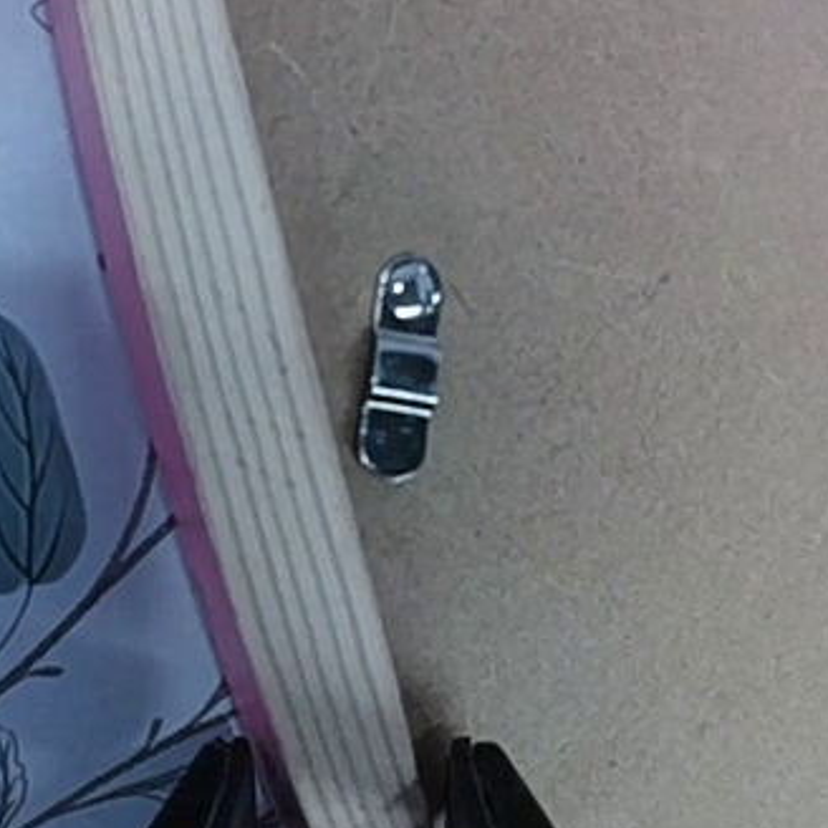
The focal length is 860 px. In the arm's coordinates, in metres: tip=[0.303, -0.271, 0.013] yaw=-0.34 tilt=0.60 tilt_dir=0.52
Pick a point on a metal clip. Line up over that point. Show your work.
Metal clip: pixel (410, 299)
Where the gripper would land: (351, 778)
Error right in the picture ≈ 0.007 m
Error up in the picture ≈ 0.056 m
Picture right, in the arm's axes = (cos(yaw), sin(yaw)) = (cos(-0.34), sin(-0.34)) = (0.943, -0.333)
Picture up, in the arm's axes = (-sin(yaw), cos(yaw)) = (0.333, 0.943)
Move = error right × picture right + error up × picture up = 0.007 × (0.943, -0.333) + 0.056 × (0.333, 0.943) = (0.025, 0.050) m
Goal = tip + move = (0.303, -0.271) + (0.025, 0.050) = (0.328, -0.221) m
Length of the move = √(0.025² + 0.050²) = 0.056 m
Lined up already (within 0.02 m)? 0.056 ≥ 0.02, so no
